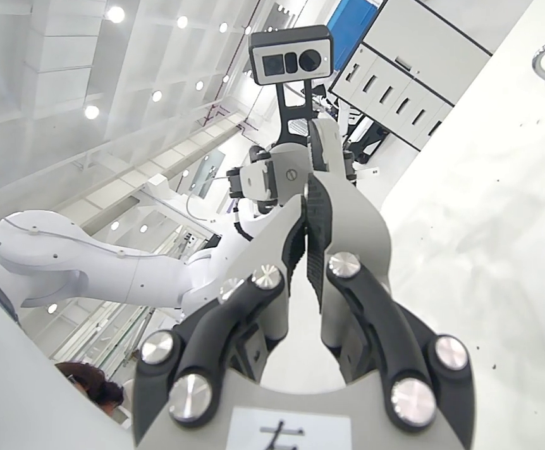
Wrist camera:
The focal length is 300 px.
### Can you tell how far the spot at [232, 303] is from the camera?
0.082 m

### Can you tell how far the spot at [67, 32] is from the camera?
3.002 m

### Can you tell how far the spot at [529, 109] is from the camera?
0.291 m

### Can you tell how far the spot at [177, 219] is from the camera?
5.509 m

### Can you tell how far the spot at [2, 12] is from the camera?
2.369 m

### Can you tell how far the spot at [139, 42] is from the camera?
3.919 m

